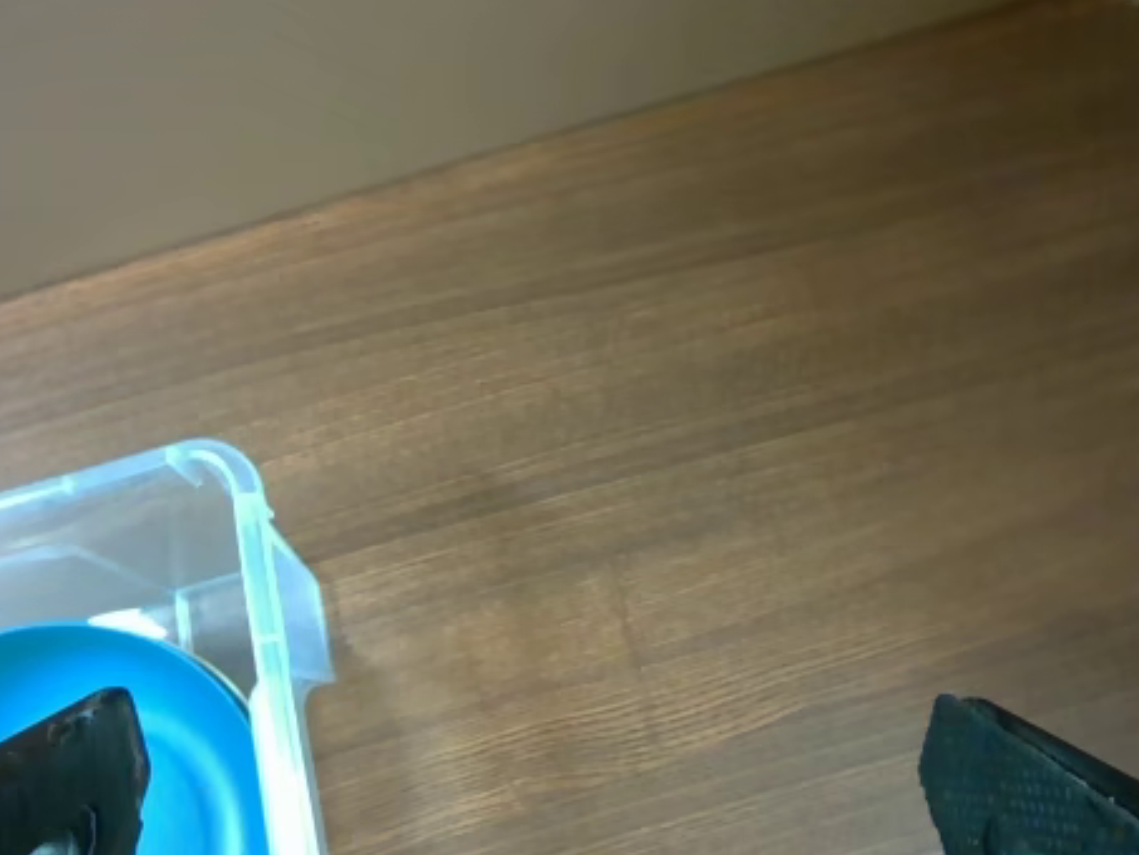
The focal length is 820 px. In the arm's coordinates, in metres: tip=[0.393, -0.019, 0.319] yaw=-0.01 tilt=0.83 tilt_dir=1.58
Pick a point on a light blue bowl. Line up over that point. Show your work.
Light blue bowl: at (21, 672)
Going straight down, the gripper lands at: (569, 765)
Offset right in the image ≈ -0.249 m
Offset up in the image ≈ 0.038 m
Image right, in the arm's axes = (cos(yaw), sin(yaw)) = (cos(-0.01), sin(-0.01)) = (1.000, -0.010)
Image up, in the arm's axes = (-sin(yaw), cos(yaw)) = (0.010, 1.000)
Move = offset right * image right + offset up * image up = -0.249 * (1.000, -0.010) + 0.038 * (0.010, 1.000) = (-0.249, 0.040) m
Target = tip + move = (0.393, -0.019) + (-0.249, 0.040) = (0.144, 0.021) m
Length of the move = sqrt((-0.249)^2 + 0.040^2) = 0.252 m
Lined up already (within 0.02 m)? 0.252 >= 0.02, so no
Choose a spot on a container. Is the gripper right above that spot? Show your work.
Container: at (134, 546)
Going straight down, the gripper lands at: (569, 765)
Offset right in the image ≈ -0.198 m
Offset up in the image ≈ 0.091 m
Image right, in the arm's axes = (cos(yaw), sin(yaw)) = (cos(-0.01), sin(-0.01)) = (1.000, -0.010)
Image up, in the arm's axes = (-sin(yaw), cos(yaw)) = (0.010, 1.000)
Move = offset right * image right + offset up * image up = -0.198 * (1.000, -0.010) + 0.091 * (0.010, 1.000) = (-0.197, 0.093) m
Target = tip + move = (0.393, -0.019) + (-0.197, 0.093) = (0.196, 0.074) m
Length of the move = sqrt((-0.197)^2 + 0.093^2) = 0.218 m
Lined up (within 0.02 m)? 0.218 >= 0.02, so no
